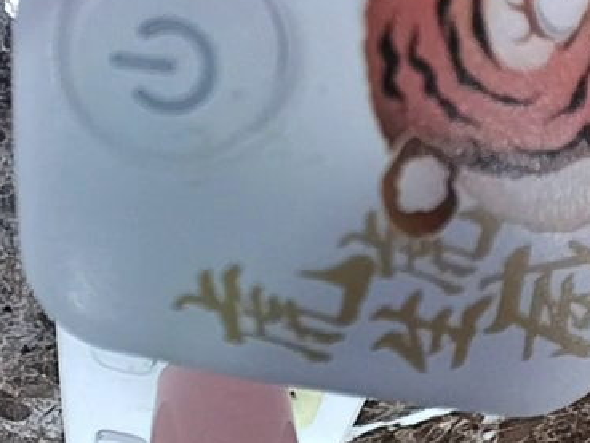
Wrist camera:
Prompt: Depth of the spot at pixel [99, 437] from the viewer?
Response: Somewhere near 13.5 centimeters.

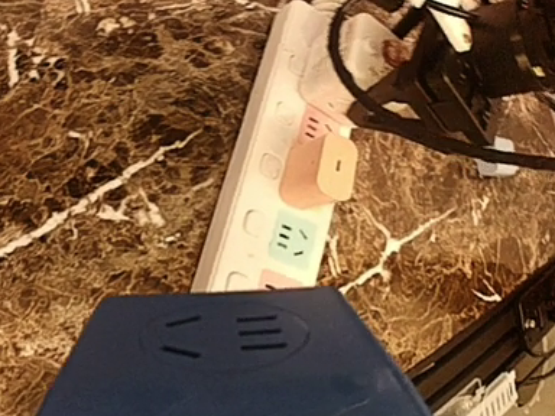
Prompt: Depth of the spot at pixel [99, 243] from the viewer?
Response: Somewhere near 29.2 centimeters.

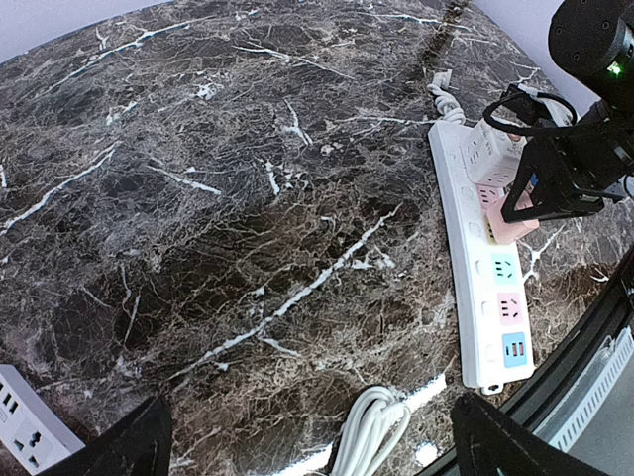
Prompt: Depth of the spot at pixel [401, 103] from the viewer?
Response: Somewhere near 41.2 centimeters.

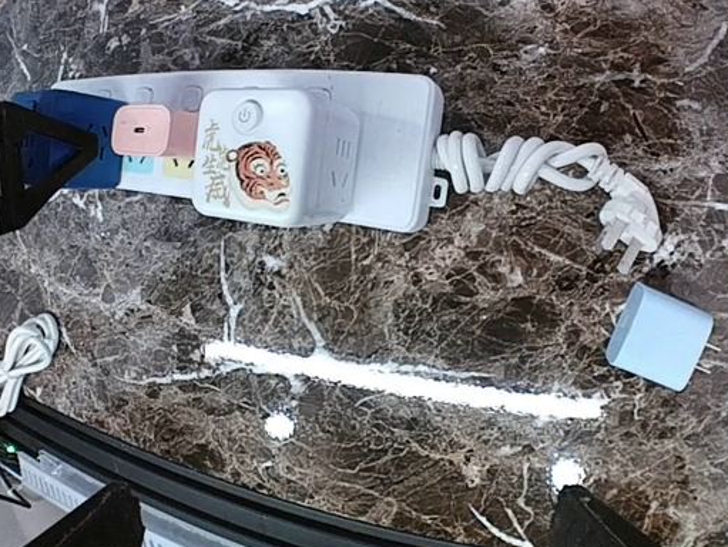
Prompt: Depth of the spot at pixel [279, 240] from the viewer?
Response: Somewhere near 29.3 centimeters.

